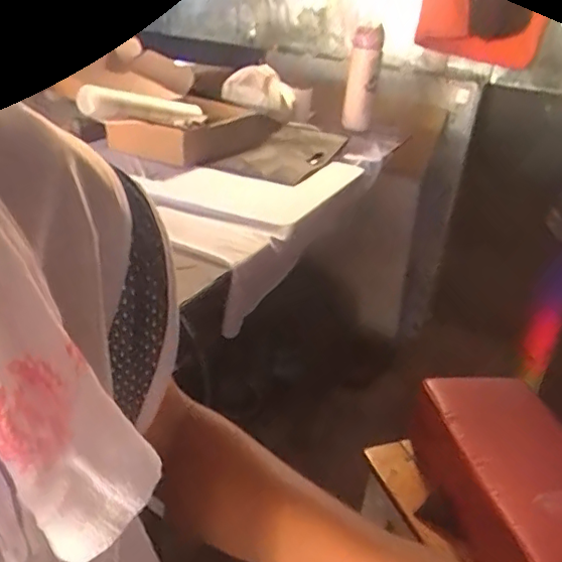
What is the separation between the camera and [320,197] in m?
1.131

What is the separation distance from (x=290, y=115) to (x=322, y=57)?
643mm

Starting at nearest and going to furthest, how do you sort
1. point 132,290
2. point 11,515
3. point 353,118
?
point 11,515, point 132,290, point 353,118

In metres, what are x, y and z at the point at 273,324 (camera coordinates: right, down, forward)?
(-0.029, 0.170, 2.296)

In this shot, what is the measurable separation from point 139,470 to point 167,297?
119 mm

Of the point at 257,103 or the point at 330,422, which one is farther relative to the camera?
the point at 330,422

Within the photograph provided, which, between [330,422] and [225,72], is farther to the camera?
[330,422]

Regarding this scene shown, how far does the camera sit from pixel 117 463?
9.16 inches

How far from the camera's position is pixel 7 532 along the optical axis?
8.41 inches

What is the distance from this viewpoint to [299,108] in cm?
150.1

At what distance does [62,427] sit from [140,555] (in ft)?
0.594

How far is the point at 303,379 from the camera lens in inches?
88.70

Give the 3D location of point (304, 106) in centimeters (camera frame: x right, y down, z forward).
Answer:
(6.1, -44.7, 151.5)

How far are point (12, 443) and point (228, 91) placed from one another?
4.375 feet

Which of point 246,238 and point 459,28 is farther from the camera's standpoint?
point 459,28

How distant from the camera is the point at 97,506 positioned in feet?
0.739

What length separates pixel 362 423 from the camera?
6.982 feet

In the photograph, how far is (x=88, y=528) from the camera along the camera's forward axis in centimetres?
22.2

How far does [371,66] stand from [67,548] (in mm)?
1498

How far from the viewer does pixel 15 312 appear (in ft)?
0.690

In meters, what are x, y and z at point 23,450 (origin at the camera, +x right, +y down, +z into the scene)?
(-0.088, 0.058, 0.203)

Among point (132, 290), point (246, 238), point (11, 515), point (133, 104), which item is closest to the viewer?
point (11, 515)

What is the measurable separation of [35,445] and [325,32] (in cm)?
214.6
